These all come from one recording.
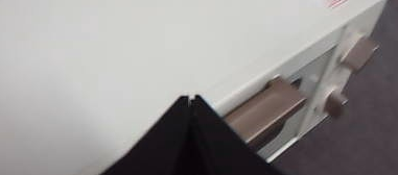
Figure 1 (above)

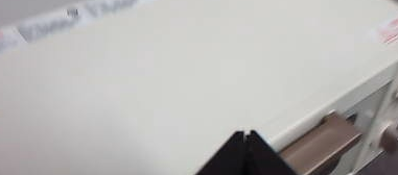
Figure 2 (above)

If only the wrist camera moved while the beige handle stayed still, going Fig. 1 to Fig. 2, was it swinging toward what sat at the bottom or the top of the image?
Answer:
the top
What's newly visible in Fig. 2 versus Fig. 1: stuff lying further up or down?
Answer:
up
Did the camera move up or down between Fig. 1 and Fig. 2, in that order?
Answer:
up
